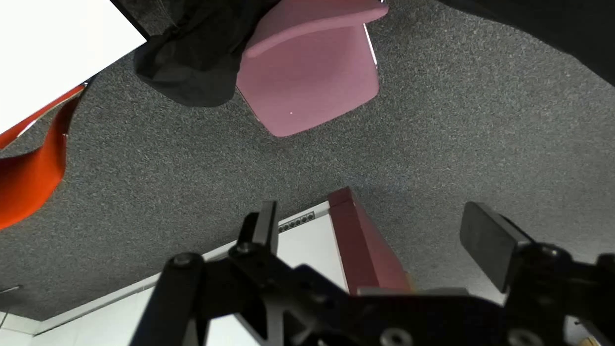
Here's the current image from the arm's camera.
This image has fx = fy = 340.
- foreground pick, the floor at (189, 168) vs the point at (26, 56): point at (26, 56)
